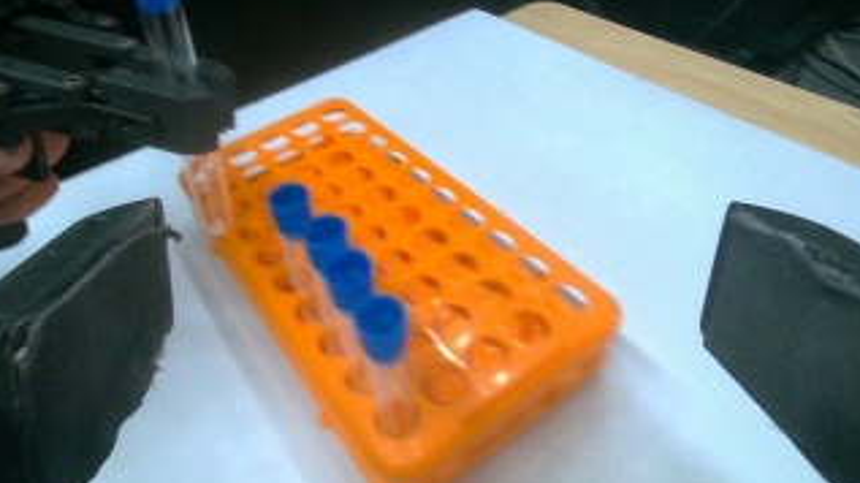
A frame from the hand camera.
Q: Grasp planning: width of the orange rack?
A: Maybe 0.124 m.
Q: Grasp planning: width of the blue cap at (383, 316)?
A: Maybe 0.013 m.
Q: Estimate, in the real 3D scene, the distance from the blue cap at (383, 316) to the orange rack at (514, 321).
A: Roughly 0.098 m in a straight line.
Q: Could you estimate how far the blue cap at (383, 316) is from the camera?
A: 0.175 m or so.
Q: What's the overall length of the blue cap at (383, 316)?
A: 0.020 m end to end.
